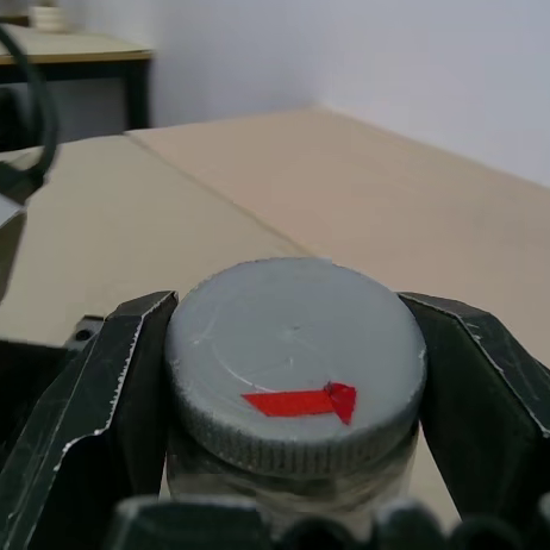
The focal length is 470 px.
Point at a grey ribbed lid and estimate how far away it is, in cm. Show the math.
Location: (295, 352)
Opposite edges: (169, 367), (424, 367)
Span in pixels = 424 - 169 = 255 px
Actual span ≈ 4.2 cm
Distance from the camera = focal length × actual span / span in pixels = 470 × 4.2 / 255 = 7.7 cm
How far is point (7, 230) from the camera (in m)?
0.121
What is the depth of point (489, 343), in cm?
6.9
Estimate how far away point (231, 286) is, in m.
0.093
